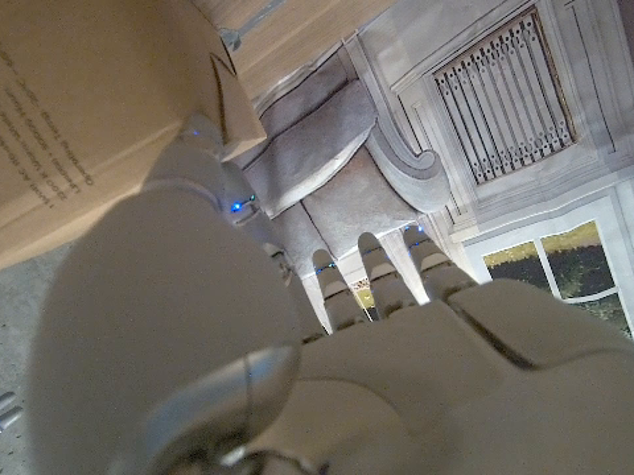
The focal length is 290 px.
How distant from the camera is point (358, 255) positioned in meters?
0.639

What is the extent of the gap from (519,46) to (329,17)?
27.9 cm

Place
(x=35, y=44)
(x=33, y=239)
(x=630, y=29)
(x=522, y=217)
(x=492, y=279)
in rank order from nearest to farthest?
(x=35, y=44)
(x=33, y=239)
(x=630, y=29)
(x=522, y=217)
(x=492, y=279)

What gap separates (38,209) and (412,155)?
0.509m

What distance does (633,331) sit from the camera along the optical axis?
1.761ft

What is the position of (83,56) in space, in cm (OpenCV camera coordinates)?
(-10.0, -7.1, 12.6)

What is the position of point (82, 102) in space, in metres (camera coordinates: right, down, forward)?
(-0.104, -0.055, 0.130)

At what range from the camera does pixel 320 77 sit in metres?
0.528

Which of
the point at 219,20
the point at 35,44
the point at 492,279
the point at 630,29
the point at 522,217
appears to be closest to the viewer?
the point at 35,44

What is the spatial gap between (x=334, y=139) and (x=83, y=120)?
455 millimetres

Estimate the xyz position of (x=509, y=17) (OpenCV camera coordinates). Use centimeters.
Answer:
(26.6, -28.0, 42.2)

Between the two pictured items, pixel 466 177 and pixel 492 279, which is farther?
pixel 492 279

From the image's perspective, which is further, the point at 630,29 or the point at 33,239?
the point at 630,29

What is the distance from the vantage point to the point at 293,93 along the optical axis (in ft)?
1.805

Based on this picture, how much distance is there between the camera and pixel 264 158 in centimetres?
63.5

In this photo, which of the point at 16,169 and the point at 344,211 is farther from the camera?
the point at 344,211

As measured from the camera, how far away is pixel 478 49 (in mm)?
446

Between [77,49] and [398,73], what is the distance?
467 mm

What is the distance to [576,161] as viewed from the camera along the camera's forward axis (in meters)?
0.462

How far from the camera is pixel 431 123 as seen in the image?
50.3 cm

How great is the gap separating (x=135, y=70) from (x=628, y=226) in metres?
0.670

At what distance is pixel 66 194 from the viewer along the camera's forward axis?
0.460ft

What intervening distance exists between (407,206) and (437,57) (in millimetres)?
227
